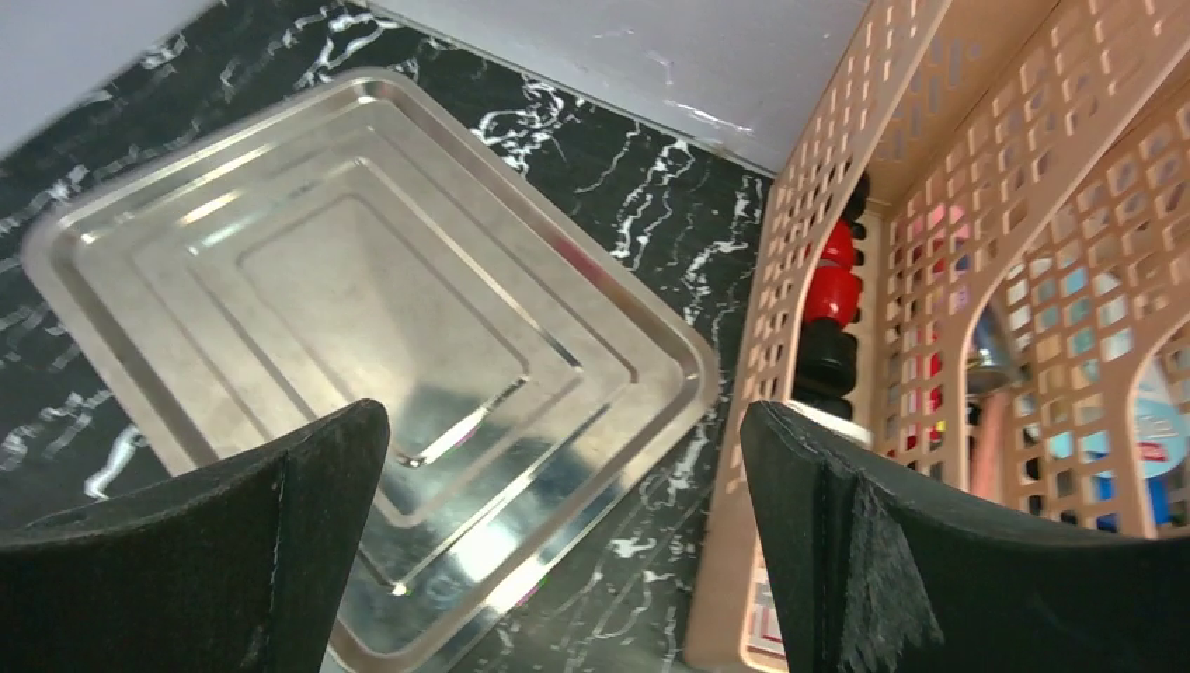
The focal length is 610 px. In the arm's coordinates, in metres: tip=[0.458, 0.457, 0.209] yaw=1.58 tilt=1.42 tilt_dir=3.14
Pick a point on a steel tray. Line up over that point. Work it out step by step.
Steel tray: pixel (324, 265)
Spot straight below the gripper: (552, 562)
Gap right in the picture ≈ -0.142 m
Gap up in the picture ≈ 0.170 m
Picture right, in the arm's axes = (cos(yaw), sin(yaw)) = (cos(1.58), sin(1.58)) = (-0.009, 1.000)
Picture up, in the arm's axes = (-sin(yaw), cos(yaw)) = (-1.000, -0.009)
Move = gap right * picture right + gap up * picture up = -0.142 * (-0.009, 1.000) + 0.170 * (-1.000, -0.009) = (-0.169, -0.144) m
New position = tip + move = (0.458, 0.457) + (-0.169, -0.144) = (0.289, 0.313) m
Distance to move = sqrt((-0.169)^2 + (-0.144)^2) = 0.222 m
Lined up to begin with (within 0.02 m)? 0.222 >= 0.02, so no
